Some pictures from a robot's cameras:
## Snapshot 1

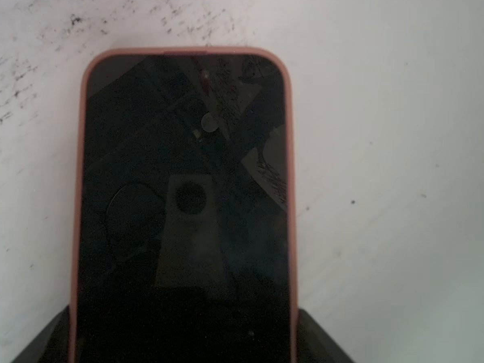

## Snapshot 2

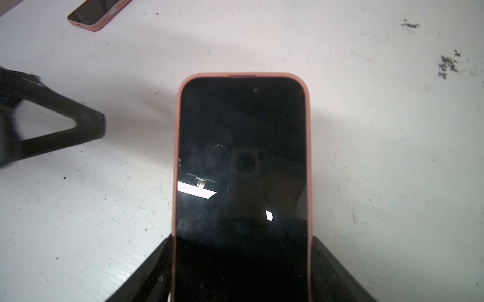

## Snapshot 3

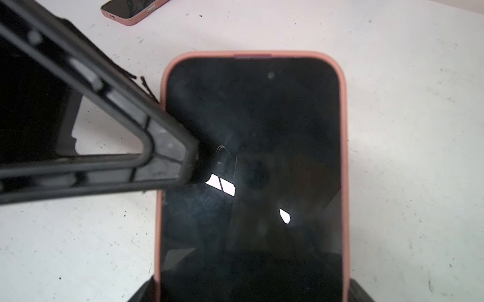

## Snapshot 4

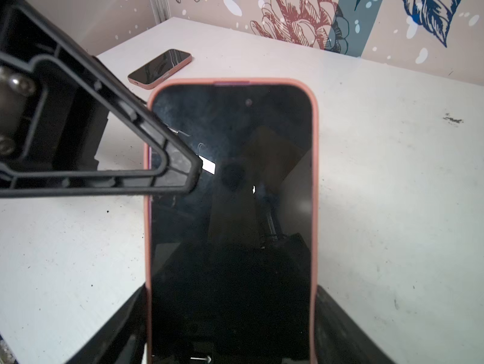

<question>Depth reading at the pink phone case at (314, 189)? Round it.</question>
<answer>3 inches.</answer>
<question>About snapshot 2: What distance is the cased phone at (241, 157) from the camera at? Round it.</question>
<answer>4 inches.</answer>
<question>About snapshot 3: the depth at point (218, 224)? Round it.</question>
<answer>4 inches.</answer>
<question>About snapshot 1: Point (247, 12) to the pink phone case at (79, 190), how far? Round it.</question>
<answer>4 inches.</answer>
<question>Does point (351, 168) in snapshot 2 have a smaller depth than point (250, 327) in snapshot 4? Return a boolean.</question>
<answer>False</answer>
